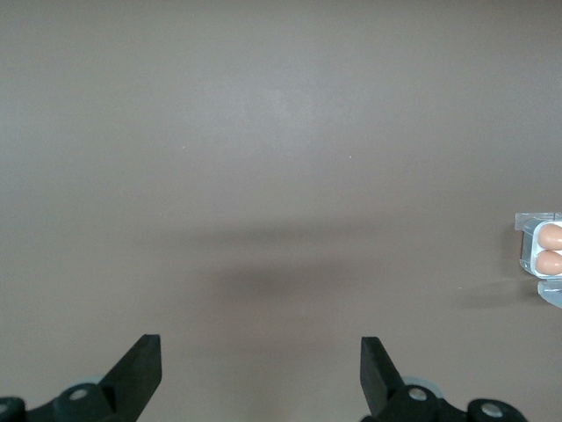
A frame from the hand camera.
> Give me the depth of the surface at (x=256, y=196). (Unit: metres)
~0.572 m
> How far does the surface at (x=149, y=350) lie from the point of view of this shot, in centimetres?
~13.9 cm
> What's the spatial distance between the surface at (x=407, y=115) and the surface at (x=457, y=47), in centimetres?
~13.0 cm
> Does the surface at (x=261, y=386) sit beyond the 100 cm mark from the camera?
no
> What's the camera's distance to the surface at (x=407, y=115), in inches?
~21.8 in
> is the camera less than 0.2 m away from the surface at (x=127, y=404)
yes
